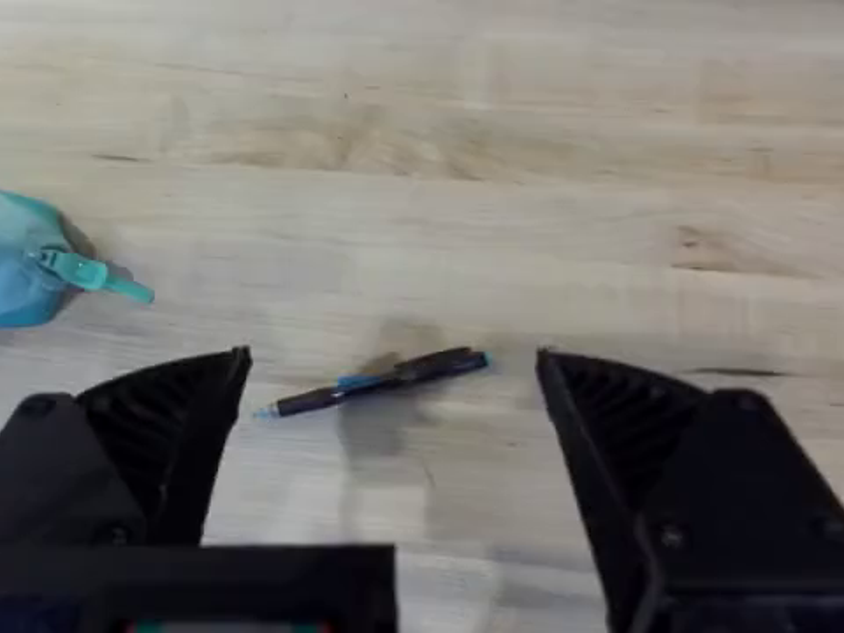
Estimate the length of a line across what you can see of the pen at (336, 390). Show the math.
Real span: about 14.5 cm
Opposite edges: (256, 411), (486, 354)
Span in the image = sqrt((486 - 256)^2 + (411 - 354)^2) = 237 px
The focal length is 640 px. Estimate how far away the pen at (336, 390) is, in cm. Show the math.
Depth = focal length * real span / span in the image = 640 * 14.5 / 237 = 39.2 cm
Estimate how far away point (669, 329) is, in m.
0.379
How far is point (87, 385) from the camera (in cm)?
40.6
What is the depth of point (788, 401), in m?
0.367
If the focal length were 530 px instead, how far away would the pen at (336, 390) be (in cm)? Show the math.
Depth = focal length * real span / span in the image = 530 * 14.5 / 237 = 32.4 cm
